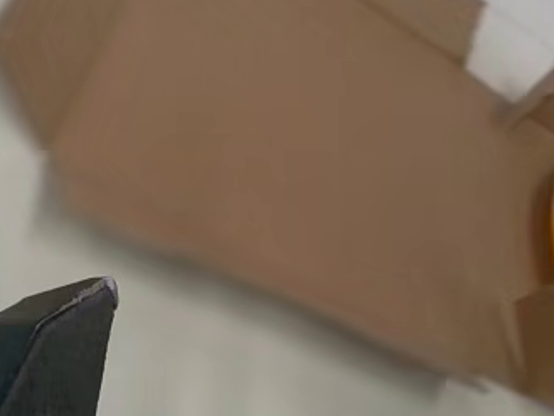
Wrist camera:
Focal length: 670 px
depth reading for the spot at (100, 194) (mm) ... 204
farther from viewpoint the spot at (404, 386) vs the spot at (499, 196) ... spot at (499, 196)
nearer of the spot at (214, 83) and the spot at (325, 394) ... spot at (325, 394)
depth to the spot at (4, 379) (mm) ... 65
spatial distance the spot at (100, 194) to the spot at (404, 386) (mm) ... 126
